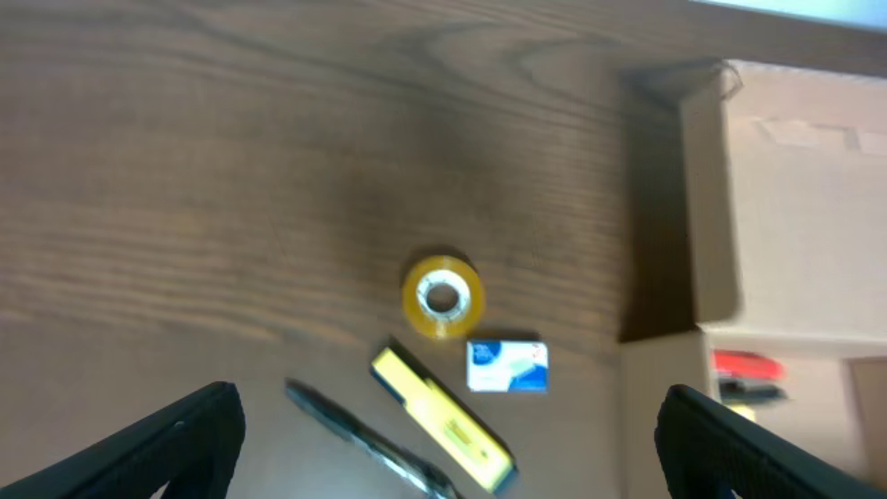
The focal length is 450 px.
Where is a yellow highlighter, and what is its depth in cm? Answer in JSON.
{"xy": [466, 441], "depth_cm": 28.8}
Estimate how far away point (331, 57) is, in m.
0.366
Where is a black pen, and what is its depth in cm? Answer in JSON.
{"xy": [408, 465], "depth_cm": 28.7}
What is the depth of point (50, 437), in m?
0.273
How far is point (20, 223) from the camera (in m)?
0.303
